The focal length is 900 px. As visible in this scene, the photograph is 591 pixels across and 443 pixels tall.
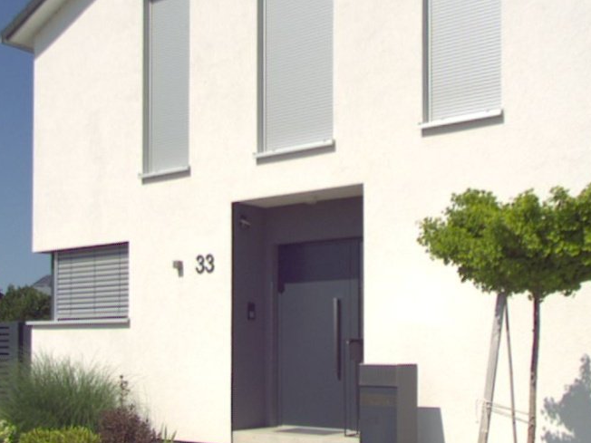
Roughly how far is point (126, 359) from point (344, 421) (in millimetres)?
2934

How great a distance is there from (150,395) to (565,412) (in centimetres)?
498

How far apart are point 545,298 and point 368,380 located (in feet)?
9.37

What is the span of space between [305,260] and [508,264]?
448cm

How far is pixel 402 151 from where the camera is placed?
8.94m

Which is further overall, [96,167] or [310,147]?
[96,167]

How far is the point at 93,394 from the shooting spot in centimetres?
1000

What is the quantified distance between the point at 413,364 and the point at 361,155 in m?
2.11

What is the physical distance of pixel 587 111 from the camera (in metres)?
7.92

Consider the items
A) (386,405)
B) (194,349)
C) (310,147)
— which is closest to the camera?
(386,405)

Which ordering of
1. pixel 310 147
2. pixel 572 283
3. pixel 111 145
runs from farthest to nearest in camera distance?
pixel 111 145, pixel 310 147, pixel 572 283

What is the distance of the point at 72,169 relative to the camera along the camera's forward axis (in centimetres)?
1192

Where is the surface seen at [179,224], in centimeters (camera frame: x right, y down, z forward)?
(-136, 4, 1062)

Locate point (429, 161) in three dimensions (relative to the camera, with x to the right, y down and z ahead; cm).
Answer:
(125, -54, 878)

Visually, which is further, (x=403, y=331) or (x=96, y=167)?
(x=96, y=167)

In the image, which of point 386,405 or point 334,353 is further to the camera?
point 334,353

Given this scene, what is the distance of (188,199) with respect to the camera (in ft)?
34.7

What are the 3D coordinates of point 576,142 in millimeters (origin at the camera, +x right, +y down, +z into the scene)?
(2377, -632, 7962)

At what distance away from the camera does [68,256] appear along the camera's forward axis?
12.0 metres

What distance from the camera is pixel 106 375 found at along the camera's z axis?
10978 mm

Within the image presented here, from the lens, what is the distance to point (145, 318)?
35.4 ft

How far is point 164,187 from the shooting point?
10834mm

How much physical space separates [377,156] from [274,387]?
2.97m
